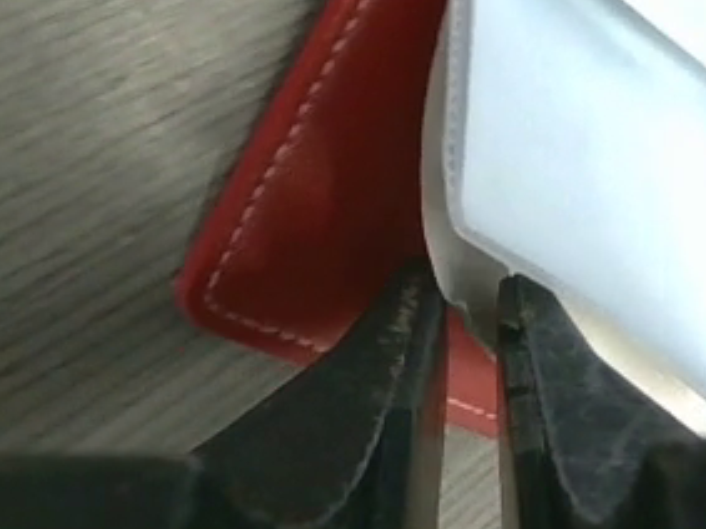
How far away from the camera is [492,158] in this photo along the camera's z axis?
0.139 meters

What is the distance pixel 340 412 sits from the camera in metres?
0.092

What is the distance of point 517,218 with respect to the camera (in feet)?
0.458

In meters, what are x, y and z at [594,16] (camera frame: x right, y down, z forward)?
(0.035, -0.036, 0.152)

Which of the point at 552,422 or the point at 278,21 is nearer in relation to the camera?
the point at 552,422

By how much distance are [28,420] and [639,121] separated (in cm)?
9.2

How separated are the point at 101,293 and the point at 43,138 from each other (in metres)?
0.020

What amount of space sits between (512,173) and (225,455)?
69 mm

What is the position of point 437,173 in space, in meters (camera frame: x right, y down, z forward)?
(0.011, -0.012, 0.139)

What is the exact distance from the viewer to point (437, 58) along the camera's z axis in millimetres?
141

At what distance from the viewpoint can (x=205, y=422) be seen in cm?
14.6

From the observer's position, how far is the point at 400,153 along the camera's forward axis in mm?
149

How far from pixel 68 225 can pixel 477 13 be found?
2.24 inches

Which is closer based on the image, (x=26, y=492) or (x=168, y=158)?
(x=26, y=492)

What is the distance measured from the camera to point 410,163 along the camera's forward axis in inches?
5.90

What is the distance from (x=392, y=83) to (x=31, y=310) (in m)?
0.054

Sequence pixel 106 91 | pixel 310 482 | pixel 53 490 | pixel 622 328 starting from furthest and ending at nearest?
pixel 622 328
pixel 106 91
pixel 310 482
pixel 53 490

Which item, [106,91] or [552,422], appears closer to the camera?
[552,422]

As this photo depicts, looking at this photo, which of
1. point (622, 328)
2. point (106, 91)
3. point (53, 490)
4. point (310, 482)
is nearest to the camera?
point (53, 490)

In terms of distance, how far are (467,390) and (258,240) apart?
45 millimetres

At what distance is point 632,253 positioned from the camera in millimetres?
152

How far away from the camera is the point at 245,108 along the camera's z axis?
0.136 metres

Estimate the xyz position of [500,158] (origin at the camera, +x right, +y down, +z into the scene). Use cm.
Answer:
(1.9, -1.4, 13.9)
